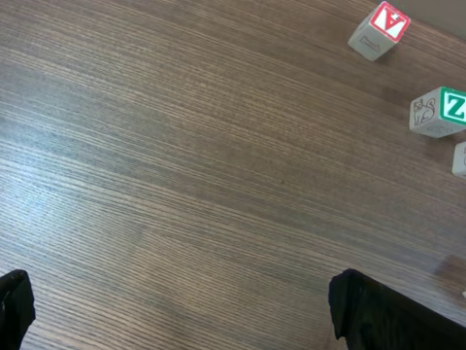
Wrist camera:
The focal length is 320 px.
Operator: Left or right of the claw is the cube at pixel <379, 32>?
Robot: Right
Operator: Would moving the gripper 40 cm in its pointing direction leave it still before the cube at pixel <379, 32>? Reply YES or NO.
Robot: NO
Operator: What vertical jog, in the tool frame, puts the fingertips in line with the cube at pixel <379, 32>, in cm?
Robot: Up by 6.5 cm
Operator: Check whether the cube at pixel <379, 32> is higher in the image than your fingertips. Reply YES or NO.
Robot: YES
